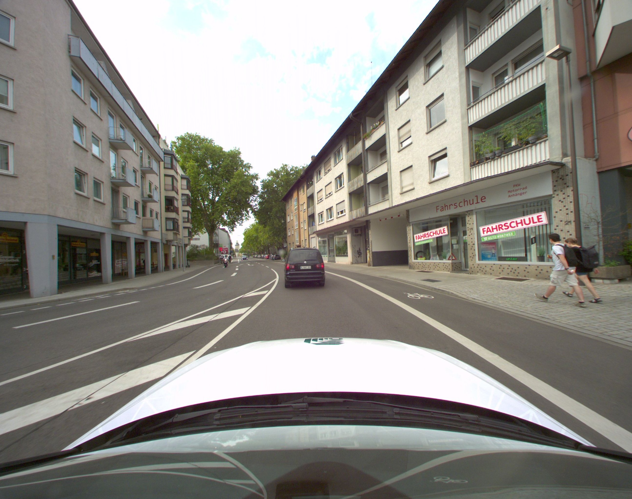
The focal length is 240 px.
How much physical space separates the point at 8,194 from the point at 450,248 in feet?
68.1

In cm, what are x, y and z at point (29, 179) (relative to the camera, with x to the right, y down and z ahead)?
(-1301, -303, 1057)

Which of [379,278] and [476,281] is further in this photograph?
[379,278]

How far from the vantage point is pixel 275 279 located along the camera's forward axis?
45.9 ft

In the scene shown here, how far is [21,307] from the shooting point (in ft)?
30.4

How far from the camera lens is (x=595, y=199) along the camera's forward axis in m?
8.00

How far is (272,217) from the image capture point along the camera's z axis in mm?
55696

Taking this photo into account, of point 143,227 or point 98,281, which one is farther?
point 143,227

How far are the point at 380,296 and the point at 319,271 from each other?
2.76m

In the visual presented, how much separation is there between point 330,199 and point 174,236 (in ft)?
66.3

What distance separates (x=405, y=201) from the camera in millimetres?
15123

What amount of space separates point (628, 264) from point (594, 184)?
273cm

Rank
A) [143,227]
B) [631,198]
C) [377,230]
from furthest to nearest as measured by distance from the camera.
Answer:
[143,227] → [377,230] → [631,198]

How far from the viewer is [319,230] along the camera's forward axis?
1226 inches

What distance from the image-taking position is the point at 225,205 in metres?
47.7

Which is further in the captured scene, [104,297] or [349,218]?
[349,218]

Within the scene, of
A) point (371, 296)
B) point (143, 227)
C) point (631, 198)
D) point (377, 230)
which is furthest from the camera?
point (143, 227)

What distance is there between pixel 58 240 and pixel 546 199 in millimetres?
21568

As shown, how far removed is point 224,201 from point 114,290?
37.2m

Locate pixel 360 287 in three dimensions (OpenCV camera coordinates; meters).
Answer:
(1.71, 1.63, 10.04)

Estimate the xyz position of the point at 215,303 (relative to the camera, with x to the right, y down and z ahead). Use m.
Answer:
(-3.25, 1.71, 7.33)

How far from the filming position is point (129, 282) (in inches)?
696

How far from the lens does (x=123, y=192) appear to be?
18.4 metres
